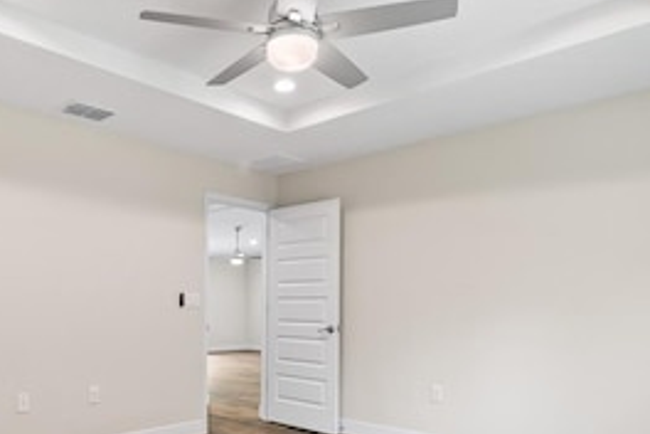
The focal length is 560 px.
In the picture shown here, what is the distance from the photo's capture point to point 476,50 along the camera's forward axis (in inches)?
143

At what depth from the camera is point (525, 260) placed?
428 cm

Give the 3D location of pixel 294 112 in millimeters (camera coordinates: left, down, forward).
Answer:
(305, -736, 4428)

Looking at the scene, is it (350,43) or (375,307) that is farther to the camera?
(375,307)

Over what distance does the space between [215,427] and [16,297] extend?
2.33 meters

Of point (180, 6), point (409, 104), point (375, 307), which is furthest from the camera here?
point (375, 307)

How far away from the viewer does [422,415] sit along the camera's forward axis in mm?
4506

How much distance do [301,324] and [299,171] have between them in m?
1.48

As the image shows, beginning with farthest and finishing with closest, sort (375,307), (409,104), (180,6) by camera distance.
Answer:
(375,307) > (409,104) > (180,6)

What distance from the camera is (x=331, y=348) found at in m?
4.98

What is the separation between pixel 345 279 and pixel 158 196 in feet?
5.97

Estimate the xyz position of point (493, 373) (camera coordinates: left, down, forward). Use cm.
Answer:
(-116, 118, 426)

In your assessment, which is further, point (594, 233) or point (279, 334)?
point (279, 334)

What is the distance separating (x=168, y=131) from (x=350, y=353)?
8.00 ft

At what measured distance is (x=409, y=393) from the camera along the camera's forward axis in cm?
460

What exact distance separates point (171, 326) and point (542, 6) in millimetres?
3221

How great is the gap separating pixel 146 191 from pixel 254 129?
0.99 meters

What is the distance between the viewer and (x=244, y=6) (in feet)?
9.62

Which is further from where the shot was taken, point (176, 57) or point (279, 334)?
point (279, 334)

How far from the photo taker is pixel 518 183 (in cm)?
439

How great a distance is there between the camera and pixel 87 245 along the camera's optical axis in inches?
154

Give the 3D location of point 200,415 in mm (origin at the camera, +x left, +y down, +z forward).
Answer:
(1111, 1736, 4548)

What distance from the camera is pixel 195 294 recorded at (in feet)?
15.4
